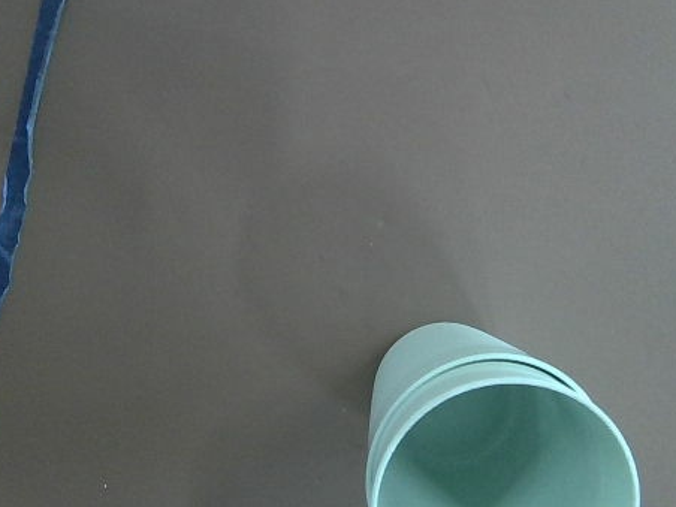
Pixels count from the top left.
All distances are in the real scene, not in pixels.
distance from the spot at pixel (307, 260) to the spot at pixel (114, 449) is roughly 10.7cm
The distance from the camera to the spot at pixel (53, 102) is 26.8cm.
The camera is separated from the spot at pixel (473, 426) by 27.7cm.
